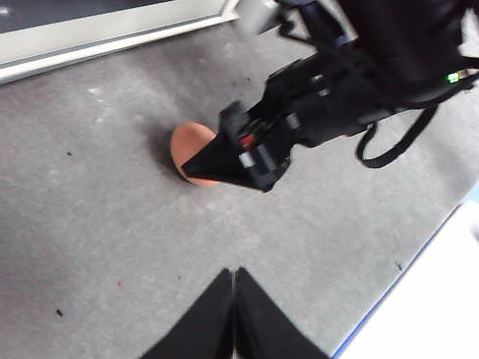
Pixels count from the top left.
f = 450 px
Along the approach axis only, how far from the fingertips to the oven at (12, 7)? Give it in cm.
About 19.7 centimeters

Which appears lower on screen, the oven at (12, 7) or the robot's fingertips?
The robot's fingertips

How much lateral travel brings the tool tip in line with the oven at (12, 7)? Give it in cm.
14.1 centimeters left

